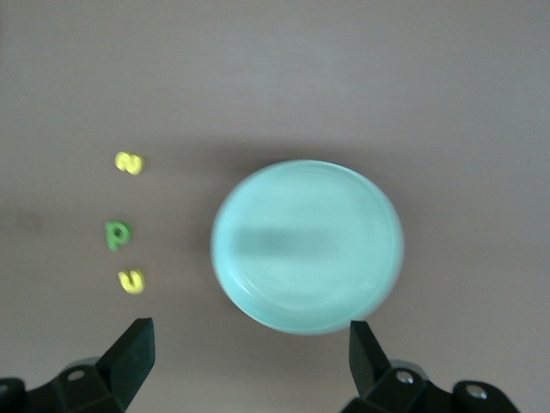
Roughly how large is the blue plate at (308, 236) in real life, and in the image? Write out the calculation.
Real size ≈ 20.0 cm
Opposite edges: (211, 246), (402, 246)
Size in pixels = 402 - 211 = 191 px
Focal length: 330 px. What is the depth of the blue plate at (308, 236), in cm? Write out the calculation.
Depth = focal length * real size / size in pixels = 330 * 20.0 / 191 = 34.6 cm
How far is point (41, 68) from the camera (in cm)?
33.0
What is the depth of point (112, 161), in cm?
35.5
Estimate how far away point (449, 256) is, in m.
0.376
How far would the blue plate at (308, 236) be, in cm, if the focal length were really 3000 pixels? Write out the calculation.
Depth = focal length * real size / size in pixels = 3000 * 20.0 / 191 = 314.1 cm
